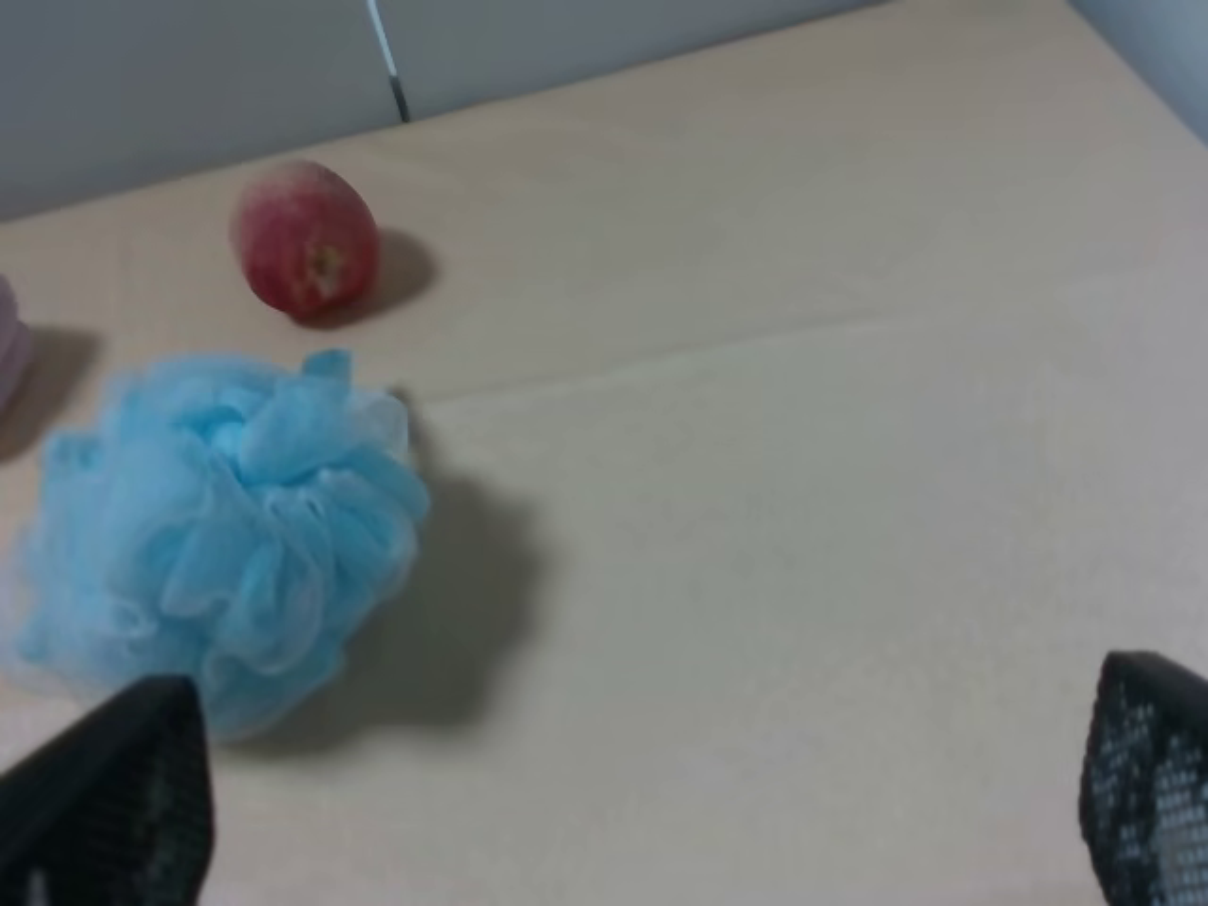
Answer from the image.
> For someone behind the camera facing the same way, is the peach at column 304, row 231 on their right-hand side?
no
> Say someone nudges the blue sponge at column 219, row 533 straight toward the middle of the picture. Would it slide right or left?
right
